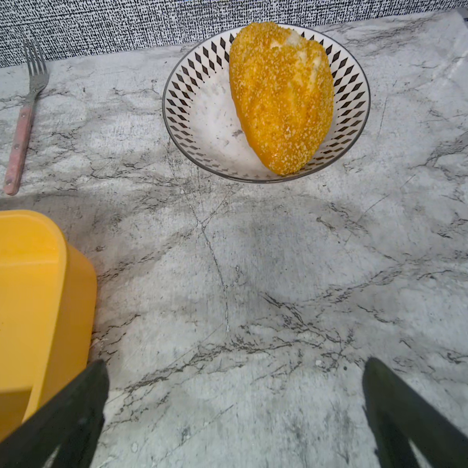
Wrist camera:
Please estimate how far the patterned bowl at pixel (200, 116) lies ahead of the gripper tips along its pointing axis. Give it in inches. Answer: 10
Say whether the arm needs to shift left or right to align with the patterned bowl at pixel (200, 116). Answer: left
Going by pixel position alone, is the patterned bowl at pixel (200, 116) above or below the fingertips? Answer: above
